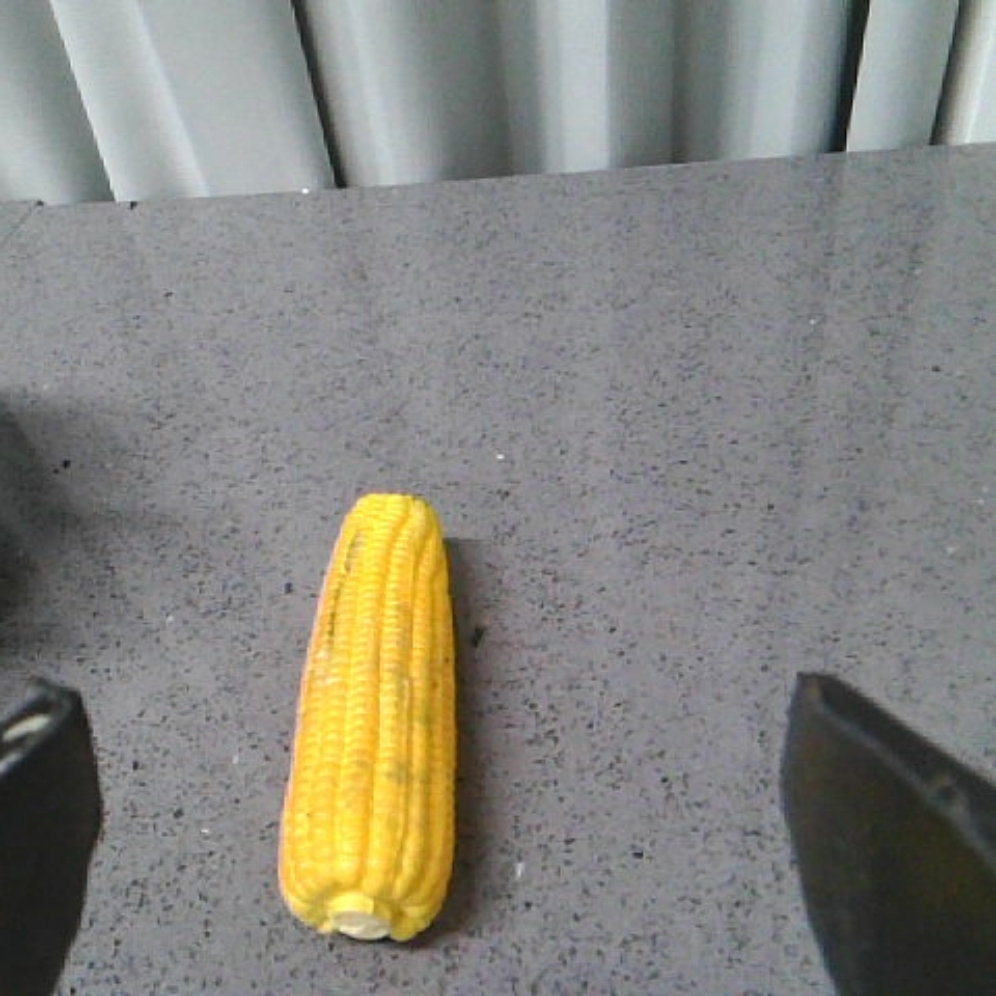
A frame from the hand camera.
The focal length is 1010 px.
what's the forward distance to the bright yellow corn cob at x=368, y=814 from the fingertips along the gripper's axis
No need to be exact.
13 cm more.
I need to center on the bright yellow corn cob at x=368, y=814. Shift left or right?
The answer is left.
